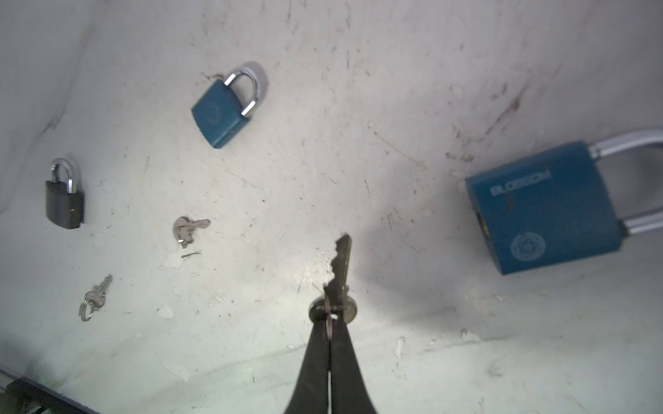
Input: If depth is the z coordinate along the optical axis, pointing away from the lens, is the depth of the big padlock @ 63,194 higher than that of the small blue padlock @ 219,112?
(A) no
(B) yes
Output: (B) yes
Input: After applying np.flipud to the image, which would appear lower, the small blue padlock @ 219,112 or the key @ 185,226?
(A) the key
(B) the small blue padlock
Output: (B) the small blue padlock
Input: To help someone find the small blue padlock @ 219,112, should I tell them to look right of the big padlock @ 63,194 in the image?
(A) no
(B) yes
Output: (B) yes
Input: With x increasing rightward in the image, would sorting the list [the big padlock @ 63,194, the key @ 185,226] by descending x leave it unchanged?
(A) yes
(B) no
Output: (B) no
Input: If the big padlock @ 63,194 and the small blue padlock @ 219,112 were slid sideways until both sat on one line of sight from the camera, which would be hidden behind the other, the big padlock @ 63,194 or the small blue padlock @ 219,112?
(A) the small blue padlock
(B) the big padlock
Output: (B) the big padlock
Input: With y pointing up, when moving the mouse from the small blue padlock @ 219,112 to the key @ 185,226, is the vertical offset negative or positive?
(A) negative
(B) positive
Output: (A) negative
